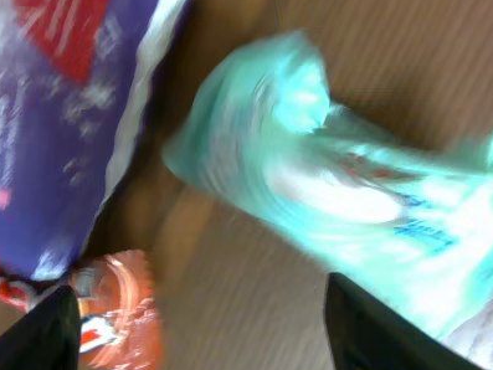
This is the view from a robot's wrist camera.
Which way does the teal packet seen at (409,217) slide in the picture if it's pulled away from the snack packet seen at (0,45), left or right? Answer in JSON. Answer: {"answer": "right"}
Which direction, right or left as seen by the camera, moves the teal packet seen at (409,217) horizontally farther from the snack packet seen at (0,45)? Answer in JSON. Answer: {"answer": "right"}
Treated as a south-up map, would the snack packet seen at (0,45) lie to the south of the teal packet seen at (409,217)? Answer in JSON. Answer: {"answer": "yes"}
